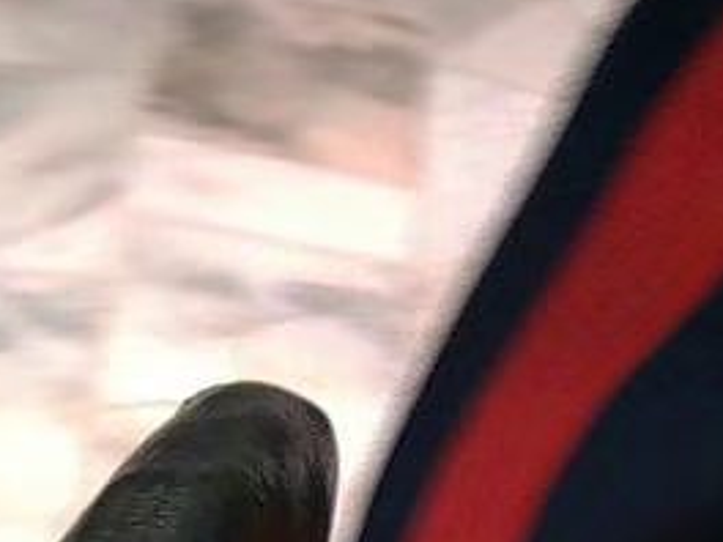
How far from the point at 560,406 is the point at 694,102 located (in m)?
0.027

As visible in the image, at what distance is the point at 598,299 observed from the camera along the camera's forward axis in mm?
84

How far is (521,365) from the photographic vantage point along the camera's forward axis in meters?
0.087

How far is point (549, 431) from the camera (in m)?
0.090

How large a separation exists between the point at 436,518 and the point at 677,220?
0.034 m

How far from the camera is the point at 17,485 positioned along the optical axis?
919 mm

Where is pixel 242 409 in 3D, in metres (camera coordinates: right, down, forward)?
(-0.009, 0.011, 0.089)

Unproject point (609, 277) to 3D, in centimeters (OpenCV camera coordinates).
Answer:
(1.9, 0.0, 8.3)

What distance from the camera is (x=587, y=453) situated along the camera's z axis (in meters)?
0.090

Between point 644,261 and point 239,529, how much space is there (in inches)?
1.39

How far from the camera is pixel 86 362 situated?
38.12 inches

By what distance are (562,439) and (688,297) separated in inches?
0.64

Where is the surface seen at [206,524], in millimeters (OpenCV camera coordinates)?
(-10, 16, 71)

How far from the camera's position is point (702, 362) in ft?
0.285

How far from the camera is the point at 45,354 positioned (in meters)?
0.974

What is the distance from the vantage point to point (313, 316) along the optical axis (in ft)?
3.234
